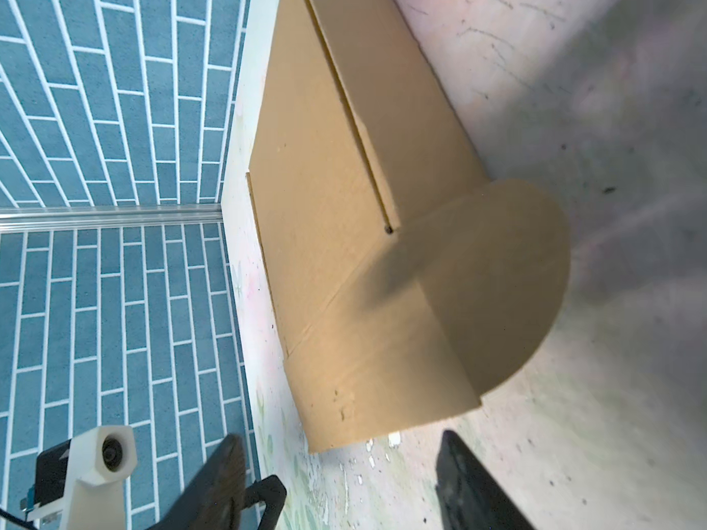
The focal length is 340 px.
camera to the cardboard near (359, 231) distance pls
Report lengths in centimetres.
Maybe 12.0 cm.
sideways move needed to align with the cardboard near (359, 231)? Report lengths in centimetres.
1.0 cm right.
